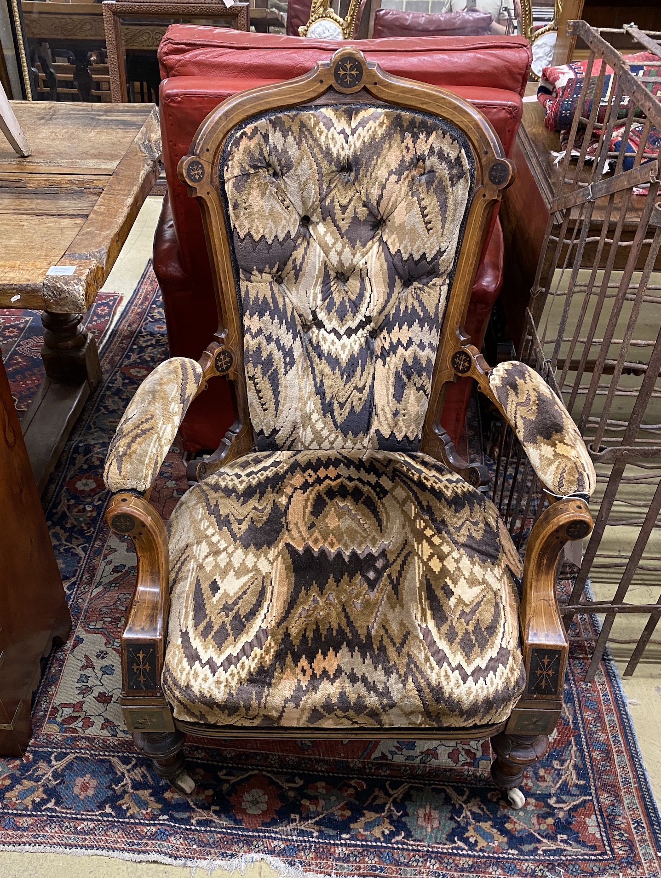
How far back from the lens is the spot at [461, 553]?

Around 5.6ft.

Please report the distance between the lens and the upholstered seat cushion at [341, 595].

It's 5.4ft away.

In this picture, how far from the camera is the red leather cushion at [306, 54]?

6.4ft or so.

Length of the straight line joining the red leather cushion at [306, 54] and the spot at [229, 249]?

Best guess: 1.4ft.

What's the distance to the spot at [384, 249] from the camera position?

Depth: 5.9ft.

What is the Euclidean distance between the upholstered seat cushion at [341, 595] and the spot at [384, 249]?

Best guess: 1.8ft.

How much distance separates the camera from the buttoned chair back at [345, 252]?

That's 5.9ft.

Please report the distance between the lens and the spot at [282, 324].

Roughly 6.0ft.

